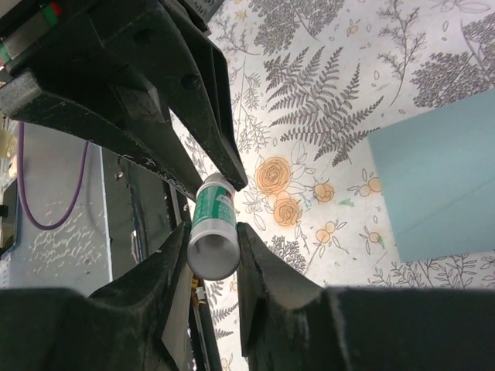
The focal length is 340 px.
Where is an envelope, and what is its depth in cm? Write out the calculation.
Location: (457, 156)
Endpoints: (453, 103), (491, 249)
Apparent size = √((491 - 453)² + (249 - 103)²) = 151 px
Actual size ≈ 10.9 cm
Depth = focal length × actual size / apparent size = 340 × 10.9 / 151 = 24.5 cm
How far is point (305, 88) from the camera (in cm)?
33.7
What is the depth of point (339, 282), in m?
0.272
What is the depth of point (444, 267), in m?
0.230
